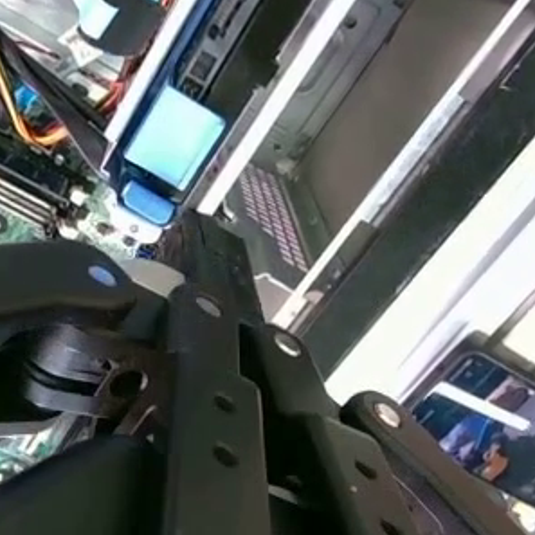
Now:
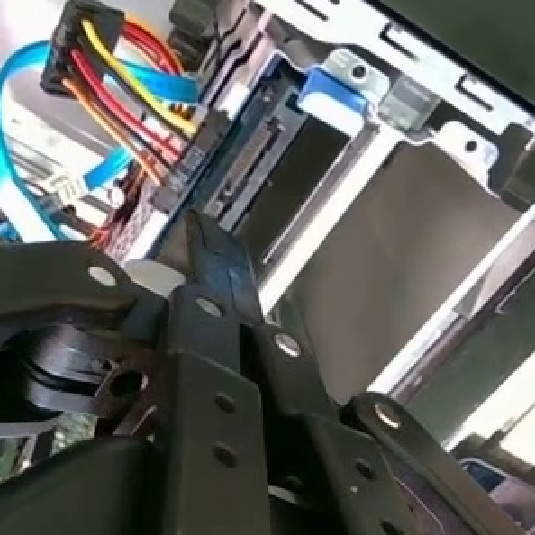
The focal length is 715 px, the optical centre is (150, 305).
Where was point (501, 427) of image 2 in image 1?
[503, 325]
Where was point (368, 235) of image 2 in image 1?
[374, 98]
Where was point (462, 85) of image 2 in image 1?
out of view
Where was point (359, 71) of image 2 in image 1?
out of view
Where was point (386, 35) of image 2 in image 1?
out of view
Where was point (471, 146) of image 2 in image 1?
out of view
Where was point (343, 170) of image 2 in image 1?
out of view
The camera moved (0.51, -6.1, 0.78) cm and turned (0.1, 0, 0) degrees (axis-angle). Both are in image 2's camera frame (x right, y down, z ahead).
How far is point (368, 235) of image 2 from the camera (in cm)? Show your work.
Same point in image 1: (374, 98)
Lens distortion: small
Corrected for the turn = (374, 98) rotated by (-0.1, 0, 0) degrees = (374, 99)
Disparity in y = 99 - 235 = -136 px
Pixels from centre = 99 - 305 = -206 px
Depth = (focal length × move down - pixels from centre × move ahead) / disparity = (715 × (-6.1) - (-206) × 0.78) / (-136) = (-4361.5 - (-160.68)) / (-136) = -4200.82 / (-136) = 30.9 cm
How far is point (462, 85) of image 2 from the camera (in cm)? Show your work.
Same point in image 1: out of view, so can't triangulate
Depth by eye ≈ 16.4 cm
